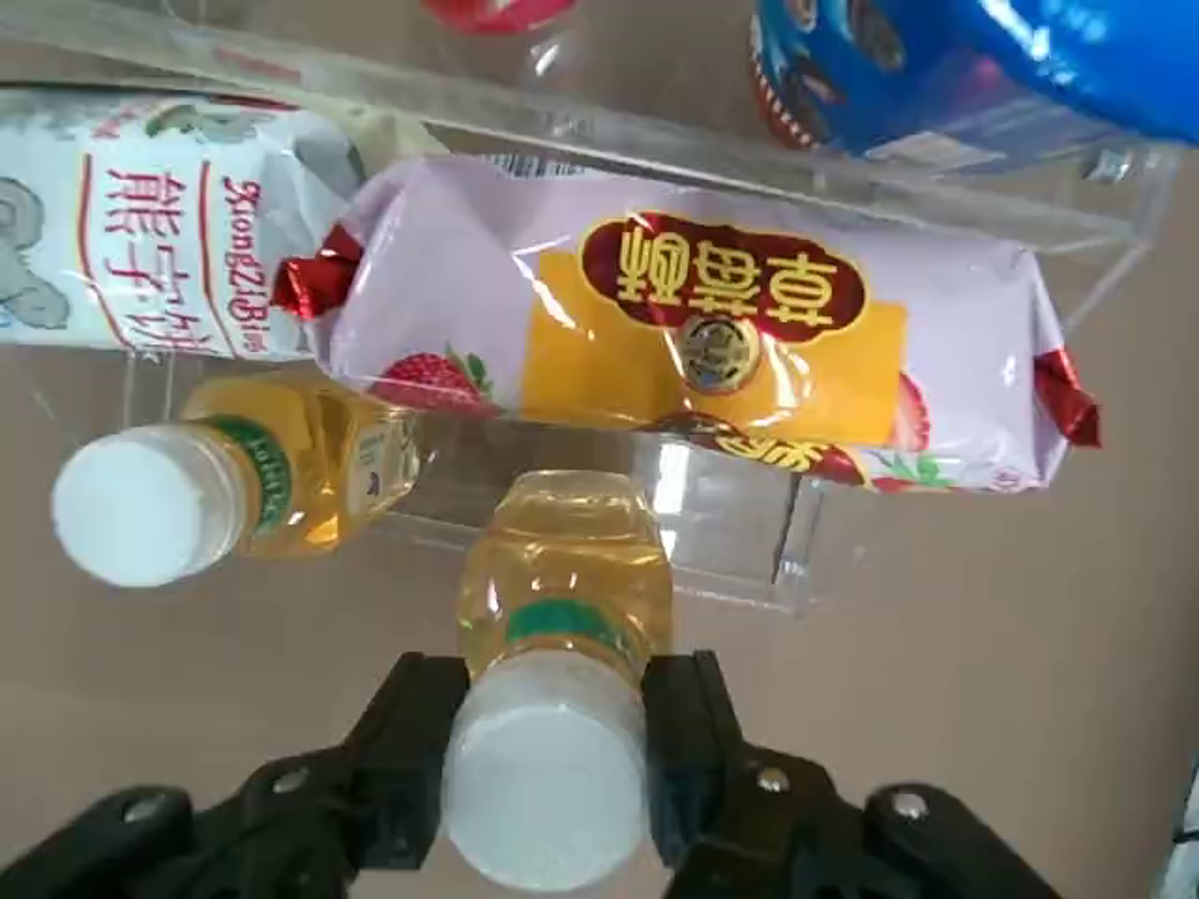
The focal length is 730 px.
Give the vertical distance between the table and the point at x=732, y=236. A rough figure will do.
Its height is 17 cm.
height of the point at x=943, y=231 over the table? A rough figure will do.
It's 16 cm up.
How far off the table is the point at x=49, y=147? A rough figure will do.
Its height is 17 cm.
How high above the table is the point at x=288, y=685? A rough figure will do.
It's 0 cm up.
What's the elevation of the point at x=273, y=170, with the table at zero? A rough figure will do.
It's 17 cm up.
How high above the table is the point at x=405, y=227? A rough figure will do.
It's 17 cm up.
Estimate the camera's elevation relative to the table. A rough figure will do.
It's 33 cm up.
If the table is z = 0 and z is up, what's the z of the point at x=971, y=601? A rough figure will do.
It's 0 cm up.
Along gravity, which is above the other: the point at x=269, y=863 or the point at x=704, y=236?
The point at x=269, y=863 is higher.
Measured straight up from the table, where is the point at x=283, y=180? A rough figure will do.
Its height is 17 cm.
